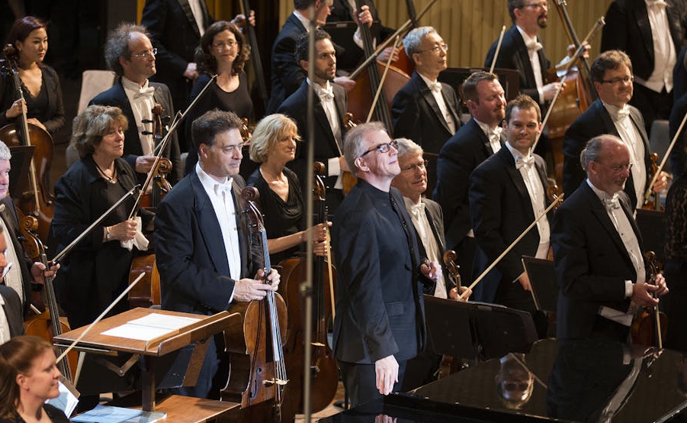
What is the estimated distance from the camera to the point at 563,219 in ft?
33.7

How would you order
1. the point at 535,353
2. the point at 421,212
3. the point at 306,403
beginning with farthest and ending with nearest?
1. the point at 421,212
2. the point at 535,353
3. the point at 306,403

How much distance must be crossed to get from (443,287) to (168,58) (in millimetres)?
3776

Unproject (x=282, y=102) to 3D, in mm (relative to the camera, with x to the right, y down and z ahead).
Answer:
(-289, -515, 13538)

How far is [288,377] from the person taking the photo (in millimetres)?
10159

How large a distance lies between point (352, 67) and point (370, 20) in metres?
0.38

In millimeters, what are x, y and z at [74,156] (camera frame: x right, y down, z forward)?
(-1167, -240, 12381)

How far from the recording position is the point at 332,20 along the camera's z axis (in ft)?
51.3

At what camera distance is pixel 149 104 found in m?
12.3

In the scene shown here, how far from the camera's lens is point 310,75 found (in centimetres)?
393

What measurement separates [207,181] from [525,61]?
5.48 metres

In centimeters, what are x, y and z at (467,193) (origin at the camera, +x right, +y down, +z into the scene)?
(53, -8, 1215)

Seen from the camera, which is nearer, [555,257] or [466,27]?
[555,257]

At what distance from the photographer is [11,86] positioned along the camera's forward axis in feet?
41.0

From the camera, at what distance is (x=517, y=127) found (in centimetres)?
1137

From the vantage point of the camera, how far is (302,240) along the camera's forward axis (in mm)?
10234

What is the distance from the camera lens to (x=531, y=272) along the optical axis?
36.8 feet

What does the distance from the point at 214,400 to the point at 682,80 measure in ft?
18.8

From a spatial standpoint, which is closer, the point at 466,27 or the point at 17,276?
the point at 17,276

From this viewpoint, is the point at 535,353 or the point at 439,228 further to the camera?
the point at 439,228

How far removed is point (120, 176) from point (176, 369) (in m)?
2.02

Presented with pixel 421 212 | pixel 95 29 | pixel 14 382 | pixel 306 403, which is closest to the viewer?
pixel 306 403

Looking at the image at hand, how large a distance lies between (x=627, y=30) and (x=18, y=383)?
9507 mm
